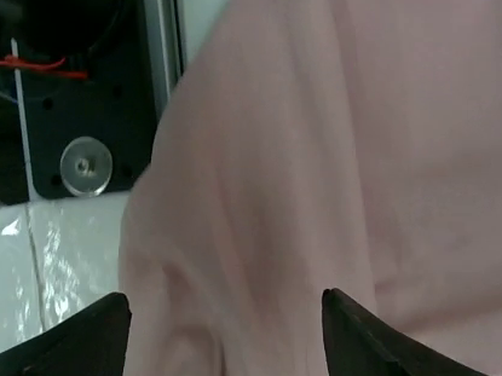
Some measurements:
how far left or right do the fingers have to go to be in line with the fabric at pixel (385,163)
(A) right 6.8 centimetres
(B) left 6.8 centimetres
Answer:
A
How far does the arm still need to advance before the fingertips are even with the fabric at pixel (385,163)?
(A) 16.8 centimetres
(B) 7.8 centimetres
(C) 36.1 centimetres
(D) 77.7 centimetres
Answer:
B
